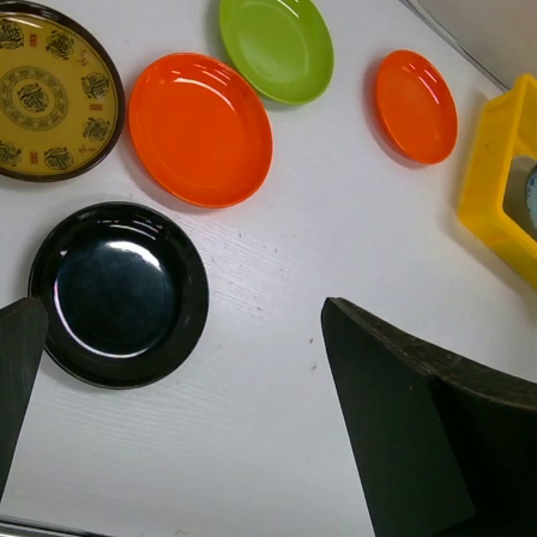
Identify whether the black plate near column 118, row 278 is left or right of the gripper in the image.
Answer:
left
What lateral offset separates the brown-and-gold patterned plate near column 24, row 90 from the gripper's fingertips? Roughly is fine.
Answer:
13 cm to the left
Along the line the hand is pointing, how far ahead of the fingertips does the black plate near column 118, row 278 lie? Roughly is fine.
Answer:
around 15 cm
Estimate the distance between the camera and the brown-and-gold patterned plate near column 24, row 90. Roughly is fine.
Answer:
around 37 cm
